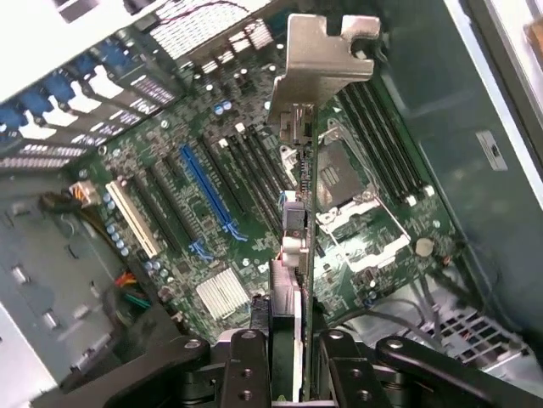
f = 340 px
From the processor socket at 344,174 to the surface at 530,272 it is 173 mm.
The processor socket at 344,174 sits 340 mm from the camera.
Looking through the camera, the surface at 530,272 is about 255 mm away.
The surface at 510,186 has a depth from the camera of 226 mm.
Comparing how far the surface at 175,332 and the surface at 241,371 are from the camera, the farther is the surface at 175,332.
When the surface at 137,25 and the surface at 144,223 are compared by distance to the camera, the closer is the surface at 137,25.
